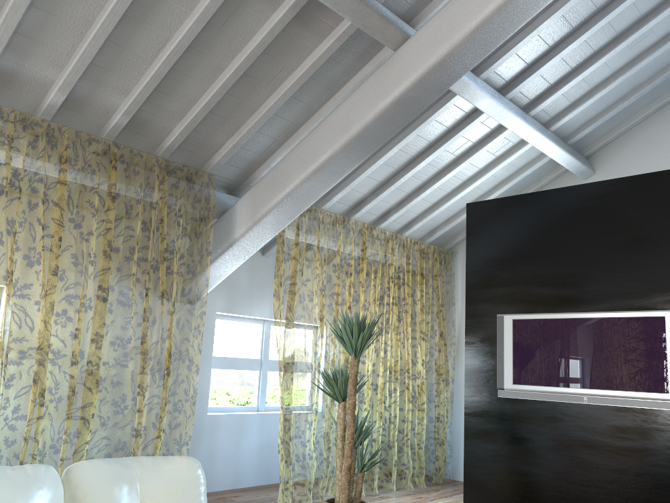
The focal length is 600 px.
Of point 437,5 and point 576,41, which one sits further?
point 576,41

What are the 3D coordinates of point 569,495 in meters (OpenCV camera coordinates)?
(1.64, 1.71, 4.22)

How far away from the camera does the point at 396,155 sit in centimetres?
538

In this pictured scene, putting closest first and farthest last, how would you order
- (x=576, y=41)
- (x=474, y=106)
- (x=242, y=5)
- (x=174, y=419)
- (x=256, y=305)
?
1. (x=242, y=5)
2. (x=576, y=41)
3. (x=474, y=106)
4. (x=256, y=305)
5. (x=174, y=419)

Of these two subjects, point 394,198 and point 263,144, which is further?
point 394,198

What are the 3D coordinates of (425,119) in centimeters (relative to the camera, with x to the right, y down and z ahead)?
(75, -109, 496)

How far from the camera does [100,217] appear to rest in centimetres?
948

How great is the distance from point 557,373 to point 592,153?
2.87m

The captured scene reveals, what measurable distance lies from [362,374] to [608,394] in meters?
8.55

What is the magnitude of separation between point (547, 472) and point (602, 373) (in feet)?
2.73

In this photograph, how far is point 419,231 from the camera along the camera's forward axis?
672 centimetres

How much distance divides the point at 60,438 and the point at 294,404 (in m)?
4.20

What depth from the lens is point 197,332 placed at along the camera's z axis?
9.74 meters

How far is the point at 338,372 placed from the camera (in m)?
4.15

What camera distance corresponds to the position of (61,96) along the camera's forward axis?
3.72 meters

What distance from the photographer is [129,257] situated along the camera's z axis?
9.55 m

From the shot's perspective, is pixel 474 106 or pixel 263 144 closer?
pixel 263 144

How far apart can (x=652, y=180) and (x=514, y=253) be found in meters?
1.12

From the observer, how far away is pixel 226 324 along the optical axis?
587 cm

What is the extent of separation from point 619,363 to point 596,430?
1.64 feet

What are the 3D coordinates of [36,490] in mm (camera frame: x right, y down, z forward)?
(-894, 717, 1801)

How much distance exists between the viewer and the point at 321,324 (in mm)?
16470

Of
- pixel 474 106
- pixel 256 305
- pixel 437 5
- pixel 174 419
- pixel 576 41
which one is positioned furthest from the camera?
pixel 174 419
